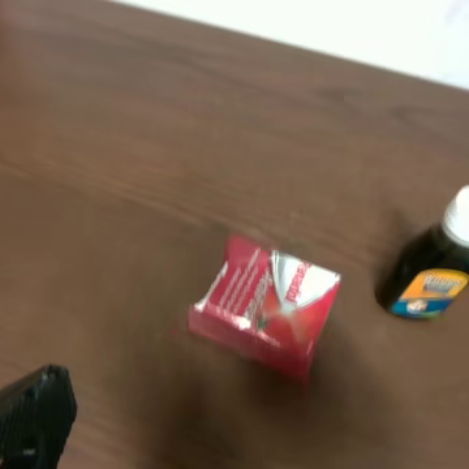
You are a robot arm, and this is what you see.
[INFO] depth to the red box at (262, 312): 27.0 cm.
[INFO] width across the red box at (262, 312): 7.6 cm.
